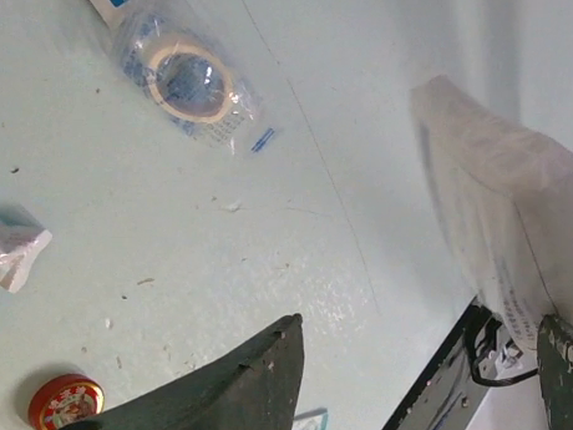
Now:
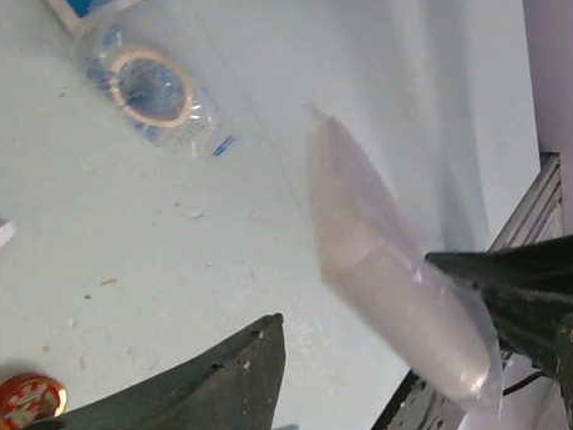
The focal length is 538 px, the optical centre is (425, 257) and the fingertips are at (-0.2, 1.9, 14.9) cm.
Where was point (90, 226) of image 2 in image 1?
[126, 226]
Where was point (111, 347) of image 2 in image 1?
[147, 344]
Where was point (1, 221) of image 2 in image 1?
[38, 228]
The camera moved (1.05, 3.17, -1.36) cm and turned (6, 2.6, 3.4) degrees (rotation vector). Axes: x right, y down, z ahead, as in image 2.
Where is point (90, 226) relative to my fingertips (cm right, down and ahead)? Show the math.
In image 1: (126, 226)
Lens distortion: small
Corrected for the turn = (126, 226) rotated by (-6, -2.6, -3.4) degrees = (93, 301)
Parallax in y = 301 - 226 = 75 px
Pixels from centre = 301 - 257 = 44 px
Depth = (focal length * move down - pixels from centre * move ahead) / parallax = (538 * 3.17 - 44 * (-1.36)) / 75 = (1705.46 - (-59.84)) / 75 = 1765.3 / 75 = 23.5 cm
Right of the camera = (x - centre x) * depth / focal length = (90 - 425) * 23.5 / 538 = -14.6 cm
Down from the camera = (y - centre y) * depth / focal length = (226 - 257) * 23.5 / 538 = -1.4 cm
From the fingertips = (right, down, depth) - fingertips = (-14.6, -1.4, 23.5) - (-0.2, 1.9, 14.9) = (-14.4, -3.3, 8.6) cm
Between the fingers? no
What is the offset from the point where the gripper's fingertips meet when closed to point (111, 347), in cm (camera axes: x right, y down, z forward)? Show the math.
In image 1: (147, 344)
Lens distortion: small
Corrected for the turn = (147, 344) rotated by (-6, -2.6, -3.4) degrees = (116, 424)
Parallax in y = 424 - 347 = 77 px
Pixels from centre = 424 - 257 = 167 px
Depth = (focal length * move down - pixels from centre * move ahead) / parallax = (538 * 3.17 - 167 * (-1.36)) / 77 = (1705.46 - (-227.12)) / 77 = 1932.58 / 77 = 25.1 cm
Right of the camera = (x - centre x) * depth / focal length = (111 - 425) * 25.1 / 538 = -14.6 cm
Down from the camera = (y - centre y) * depth / focal length = (347 - 257) * 25.1 / 538 = 4.2 cm
From the fingertips = (right, down, depth) - fingertips = (-14.6, 4.2, 25.1) - (-0.2, 1.9, 14.9) = (-14.4, 2.3, 10.2) cm
Between the fingers? no
